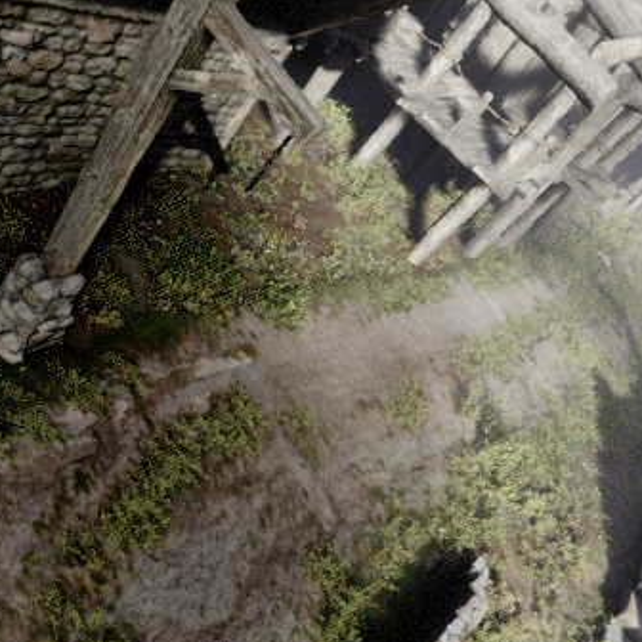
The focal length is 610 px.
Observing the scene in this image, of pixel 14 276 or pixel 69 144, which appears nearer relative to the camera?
pixel 14 276

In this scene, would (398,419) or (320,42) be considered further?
(320,42)

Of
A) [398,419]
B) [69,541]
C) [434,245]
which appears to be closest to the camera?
[69,541]

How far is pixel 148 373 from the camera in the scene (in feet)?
25.4

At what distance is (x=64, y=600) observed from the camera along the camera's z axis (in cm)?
580

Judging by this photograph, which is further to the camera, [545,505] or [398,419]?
[545,505]

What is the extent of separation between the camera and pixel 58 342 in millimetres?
7465

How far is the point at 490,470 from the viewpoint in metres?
10.7

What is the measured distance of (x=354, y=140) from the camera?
15053 mm

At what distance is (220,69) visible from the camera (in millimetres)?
9057

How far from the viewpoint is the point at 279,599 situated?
7028 millimetres

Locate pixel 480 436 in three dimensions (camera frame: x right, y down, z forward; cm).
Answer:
(282, 207, 1099)

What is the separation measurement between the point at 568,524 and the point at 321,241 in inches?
273

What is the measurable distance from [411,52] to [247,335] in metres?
8.26

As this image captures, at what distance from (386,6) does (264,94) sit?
470 centimetres

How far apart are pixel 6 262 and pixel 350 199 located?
709 cm

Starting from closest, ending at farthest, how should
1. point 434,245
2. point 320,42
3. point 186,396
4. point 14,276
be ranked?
point 14,276
point 186,396
point 320,42
point 434,245

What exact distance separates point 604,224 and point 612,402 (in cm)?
1149

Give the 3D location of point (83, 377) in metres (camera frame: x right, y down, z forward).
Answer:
(-2.78, 0.66, 6.96)

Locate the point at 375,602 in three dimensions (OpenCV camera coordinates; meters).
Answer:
(0.66, 3.51, 7.56)

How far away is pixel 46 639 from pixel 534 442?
9.23m

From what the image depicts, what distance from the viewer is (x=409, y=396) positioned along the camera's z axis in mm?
10503

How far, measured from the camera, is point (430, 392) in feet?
35.8
